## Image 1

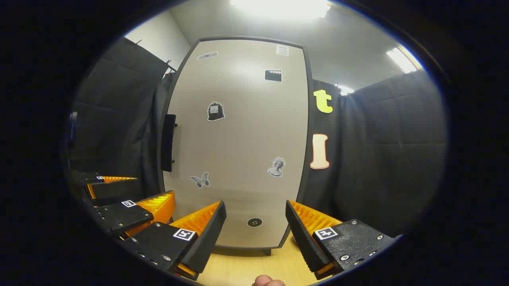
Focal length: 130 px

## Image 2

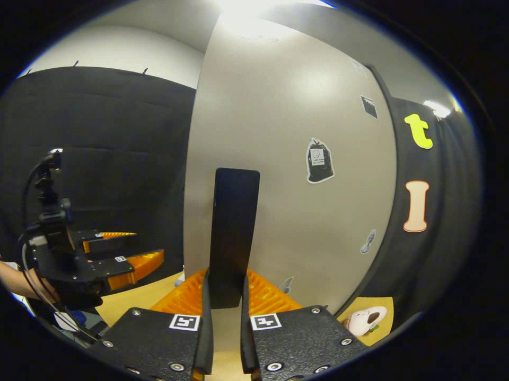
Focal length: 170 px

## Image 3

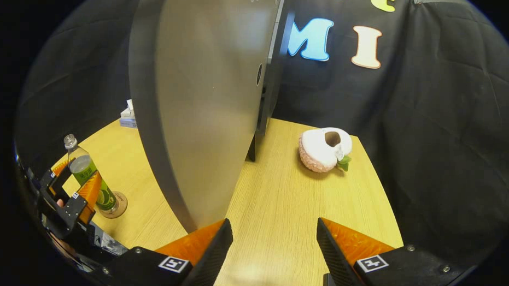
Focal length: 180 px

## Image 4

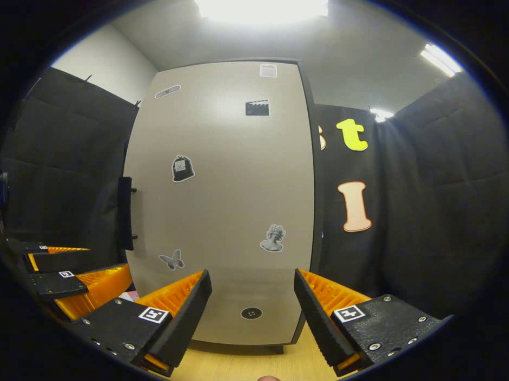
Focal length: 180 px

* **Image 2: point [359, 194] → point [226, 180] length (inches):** 4.9
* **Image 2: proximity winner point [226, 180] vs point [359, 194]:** point [226, 180]
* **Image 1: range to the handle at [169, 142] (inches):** 9.3
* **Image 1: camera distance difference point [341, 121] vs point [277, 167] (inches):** 20.4
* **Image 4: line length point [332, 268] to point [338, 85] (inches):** 59.2
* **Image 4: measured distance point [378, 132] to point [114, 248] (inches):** 67.1
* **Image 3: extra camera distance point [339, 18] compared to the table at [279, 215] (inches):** 9.5
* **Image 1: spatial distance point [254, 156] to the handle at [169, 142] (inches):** 7.9
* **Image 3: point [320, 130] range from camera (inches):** 20.2
